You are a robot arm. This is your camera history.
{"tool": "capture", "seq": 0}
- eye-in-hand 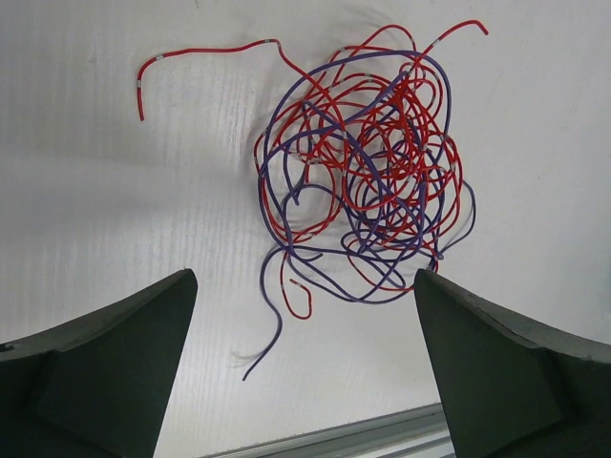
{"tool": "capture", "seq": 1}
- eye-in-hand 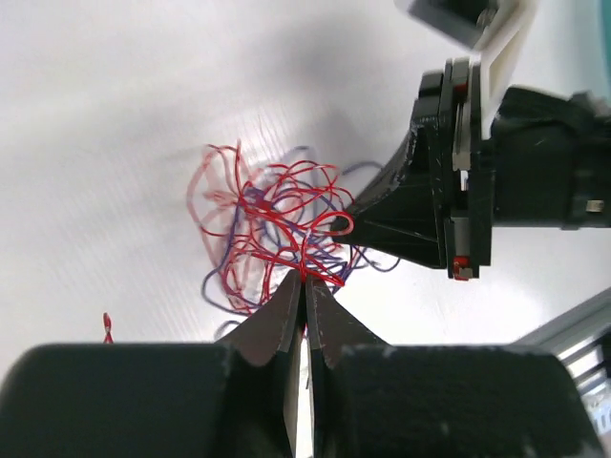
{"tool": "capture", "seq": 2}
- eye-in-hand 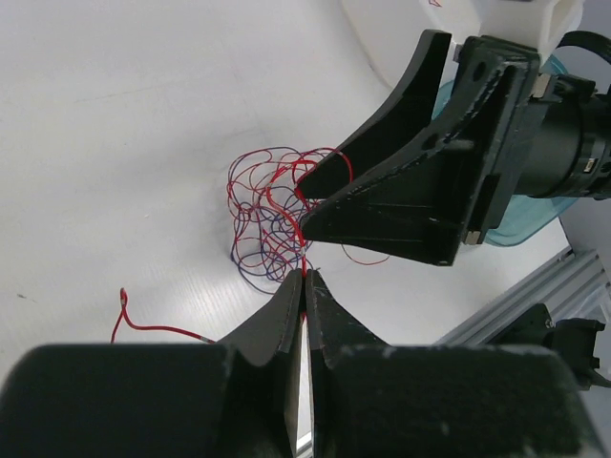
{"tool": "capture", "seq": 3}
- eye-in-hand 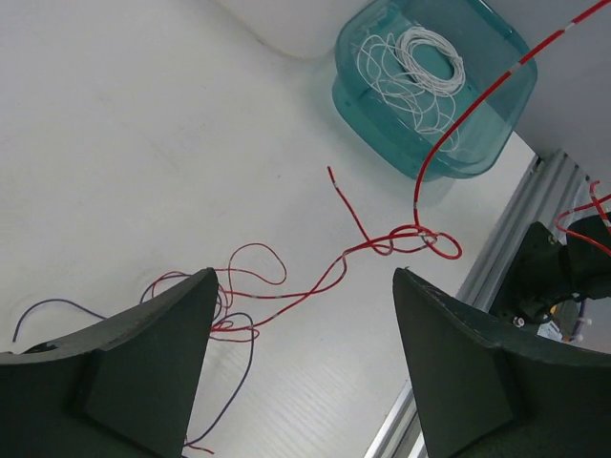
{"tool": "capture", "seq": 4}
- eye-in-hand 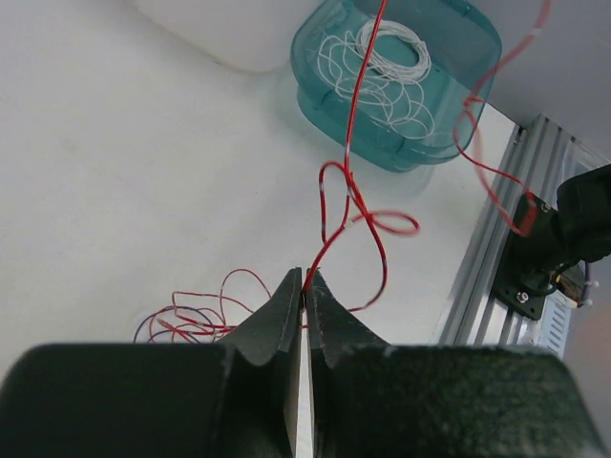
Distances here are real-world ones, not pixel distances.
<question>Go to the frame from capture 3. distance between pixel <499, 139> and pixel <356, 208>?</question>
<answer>The distance from pixel <499, 139> to pixel <356, 208> is 21.7 centimeters.</answer>
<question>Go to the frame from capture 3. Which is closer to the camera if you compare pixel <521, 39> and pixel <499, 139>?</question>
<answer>Out of pixel <521, 39> and pixel <499, 139>, closest to the camera is pixel <499, 139>.</answer>
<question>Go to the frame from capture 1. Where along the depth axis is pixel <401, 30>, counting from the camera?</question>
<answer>Pixel <401, 30> is at a depth of 27.5 centimeters.</answer>
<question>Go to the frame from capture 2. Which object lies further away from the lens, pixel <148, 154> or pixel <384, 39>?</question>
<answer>In terms of distance to the camera, between pixel <148, 154> and pixel <384, 39> the larger belongs to pixel <384, 39>.</answer>
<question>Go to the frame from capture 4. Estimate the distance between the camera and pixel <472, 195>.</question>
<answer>The camera sees pixel <472, 195> at a depth of 54.3 centimeters.</answer>
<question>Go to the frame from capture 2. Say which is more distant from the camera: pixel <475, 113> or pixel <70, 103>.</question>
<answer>Of pixel <475, 113> and pixel <70, 103>, the one with the larger depth is pixel <70, 103>.</answer>
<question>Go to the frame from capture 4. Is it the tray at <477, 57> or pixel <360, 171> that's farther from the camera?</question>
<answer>Looking at the tray at <477, 57> and pixel <360, 171>, the one further back is the tray at <477, 57>.</answer>
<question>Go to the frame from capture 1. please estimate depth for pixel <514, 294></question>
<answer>The depth of pixel <514, 294> is 34.5 centimeters.</answer>
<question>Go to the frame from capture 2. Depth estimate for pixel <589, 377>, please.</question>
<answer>Relative to the camera, pixel <589, 377> sits at a depth of 45.0 centimeters.</answer>
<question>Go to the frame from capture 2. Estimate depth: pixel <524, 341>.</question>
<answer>Relative to the camera, pixel <524, 341> sits at a depth of 57.9 centimeters.</answer>
